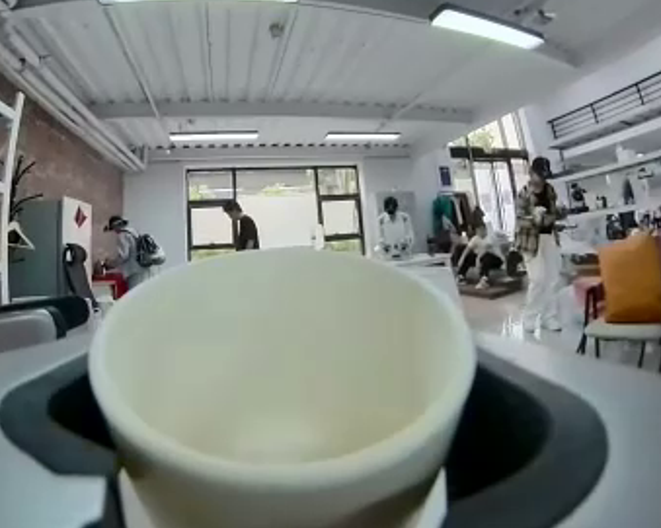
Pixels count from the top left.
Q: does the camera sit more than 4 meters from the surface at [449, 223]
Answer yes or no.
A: Yes
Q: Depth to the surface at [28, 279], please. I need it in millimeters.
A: Somewhere near 1641 millimeters.
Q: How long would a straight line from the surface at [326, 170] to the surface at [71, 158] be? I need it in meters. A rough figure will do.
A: My estimate is 3.98 meters.
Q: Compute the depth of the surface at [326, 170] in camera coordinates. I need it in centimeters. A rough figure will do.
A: Around 502 centimeters.
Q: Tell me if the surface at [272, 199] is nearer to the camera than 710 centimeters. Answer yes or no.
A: Yes
